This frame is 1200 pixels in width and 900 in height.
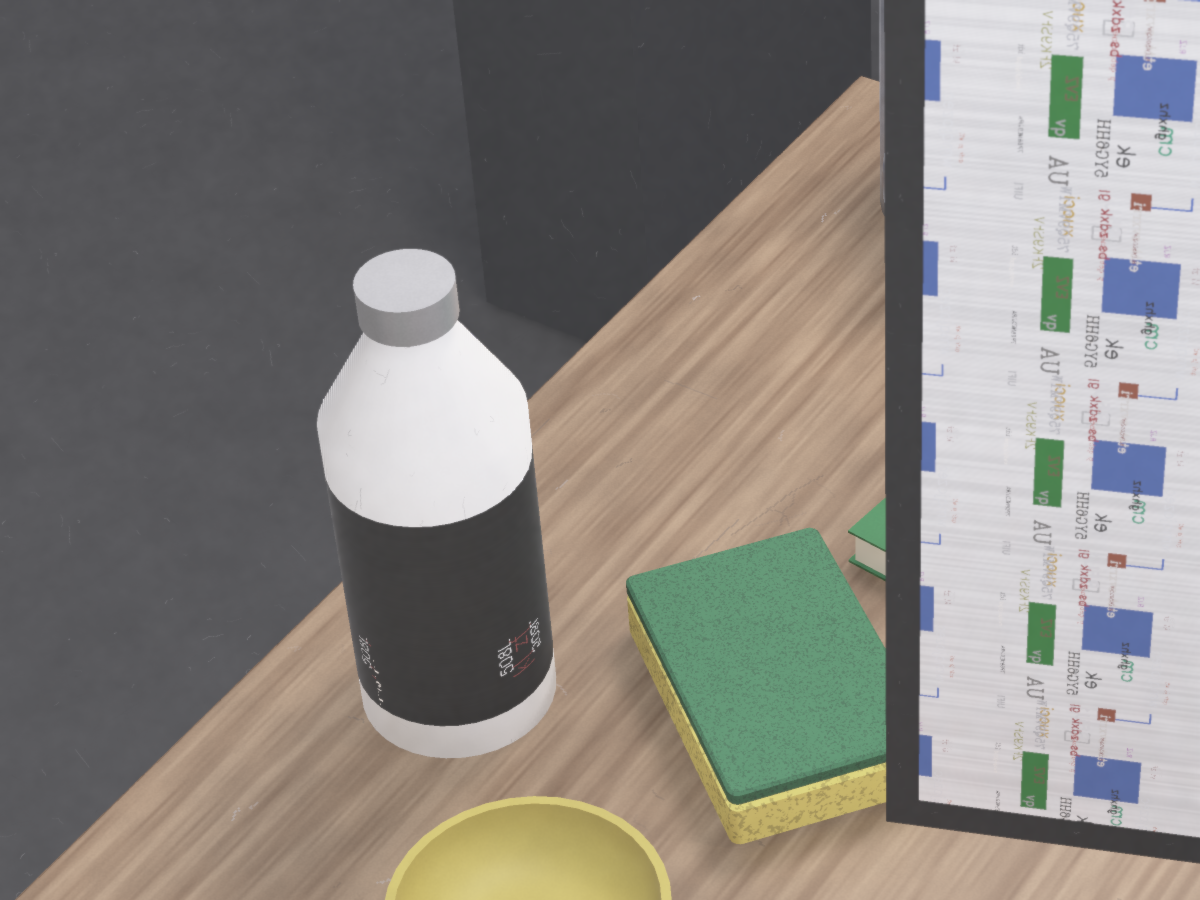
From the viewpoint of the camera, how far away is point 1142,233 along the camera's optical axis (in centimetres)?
67.1

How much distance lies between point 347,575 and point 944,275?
1.004 ft

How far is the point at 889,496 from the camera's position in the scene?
2.432 ft

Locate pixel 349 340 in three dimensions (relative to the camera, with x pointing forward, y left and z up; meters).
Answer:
(2.443, 0.202, 0.088)

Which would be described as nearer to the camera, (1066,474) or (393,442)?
(1066,474)

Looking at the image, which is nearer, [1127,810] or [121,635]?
[1127,810]

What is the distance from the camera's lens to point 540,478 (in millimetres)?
1072

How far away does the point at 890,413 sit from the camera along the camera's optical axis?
2.374 feet

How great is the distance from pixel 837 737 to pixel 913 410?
23.5cm

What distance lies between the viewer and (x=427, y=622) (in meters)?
0.932

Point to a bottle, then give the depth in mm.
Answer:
(436, 520), 905 mm

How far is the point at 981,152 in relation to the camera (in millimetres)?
667

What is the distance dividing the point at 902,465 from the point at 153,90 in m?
2.080

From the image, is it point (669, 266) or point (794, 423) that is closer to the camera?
point (794, 423)

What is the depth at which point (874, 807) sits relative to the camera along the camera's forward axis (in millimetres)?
946

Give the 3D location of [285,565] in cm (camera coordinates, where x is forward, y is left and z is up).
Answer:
(224.8, 23.4, -8.6)

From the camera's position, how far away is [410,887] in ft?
2.989

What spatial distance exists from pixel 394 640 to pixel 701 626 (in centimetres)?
10.2
